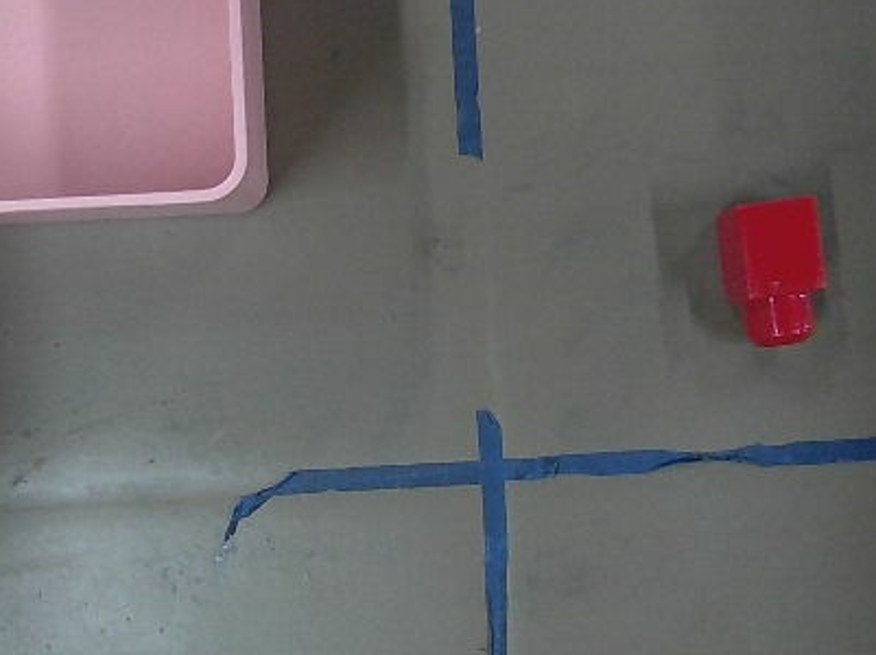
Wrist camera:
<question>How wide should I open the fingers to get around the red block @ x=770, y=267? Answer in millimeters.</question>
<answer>roughly 40 mm</answer>
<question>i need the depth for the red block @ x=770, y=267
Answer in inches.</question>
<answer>I'd say 15.6 in.</answer>
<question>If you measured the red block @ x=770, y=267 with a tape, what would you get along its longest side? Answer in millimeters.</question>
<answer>It's 56 mm long.</answer>
